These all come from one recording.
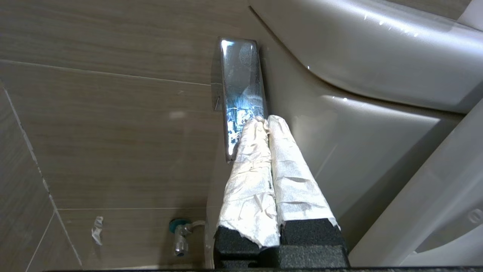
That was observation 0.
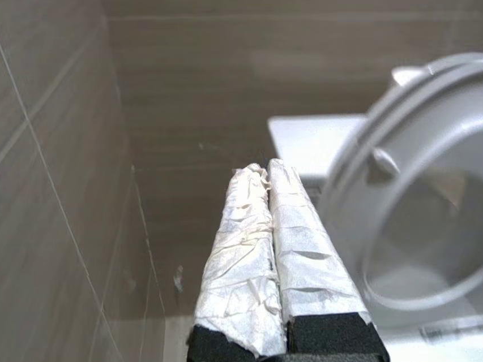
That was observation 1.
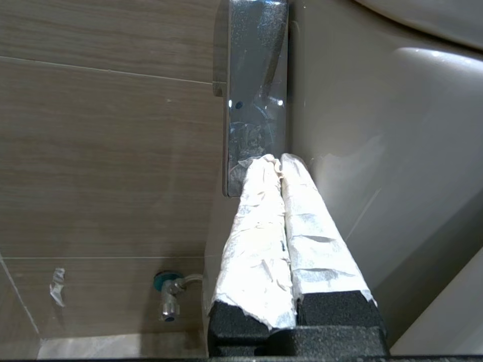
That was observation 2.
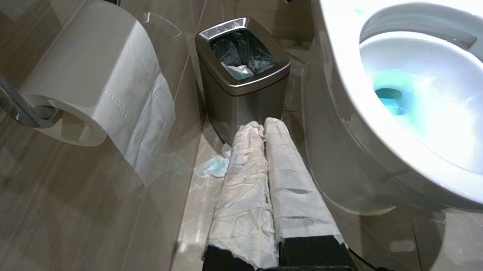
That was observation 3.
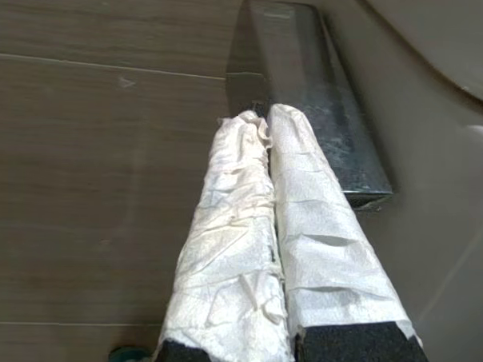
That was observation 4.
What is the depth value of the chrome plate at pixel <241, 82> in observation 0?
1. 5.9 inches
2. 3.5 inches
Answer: 1
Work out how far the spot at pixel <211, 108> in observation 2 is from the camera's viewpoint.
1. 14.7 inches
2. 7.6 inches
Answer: 1
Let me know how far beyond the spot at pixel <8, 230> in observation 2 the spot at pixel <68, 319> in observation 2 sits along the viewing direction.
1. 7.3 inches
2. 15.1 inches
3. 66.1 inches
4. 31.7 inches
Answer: 1
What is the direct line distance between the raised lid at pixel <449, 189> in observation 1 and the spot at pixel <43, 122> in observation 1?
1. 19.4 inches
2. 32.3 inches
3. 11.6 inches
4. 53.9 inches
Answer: 1
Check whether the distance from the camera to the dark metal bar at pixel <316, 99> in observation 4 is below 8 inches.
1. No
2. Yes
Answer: 2
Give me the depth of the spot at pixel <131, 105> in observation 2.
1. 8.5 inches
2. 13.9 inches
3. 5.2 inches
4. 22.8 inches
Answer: 2
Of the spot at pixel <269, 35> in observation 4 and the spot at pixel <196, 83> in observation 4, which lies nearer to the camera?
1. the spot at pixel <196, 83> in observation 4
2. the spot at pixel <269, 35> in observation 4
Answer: 2
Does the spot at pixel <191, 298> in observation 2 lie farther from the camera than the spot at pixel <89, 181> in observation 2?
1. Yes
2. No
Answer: 1
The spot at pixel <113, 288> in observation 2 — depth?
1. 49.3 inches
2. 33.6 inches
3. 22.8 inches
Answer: 3
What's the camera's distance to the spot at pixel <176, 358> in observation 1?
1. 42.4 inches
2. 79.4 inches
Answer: 1
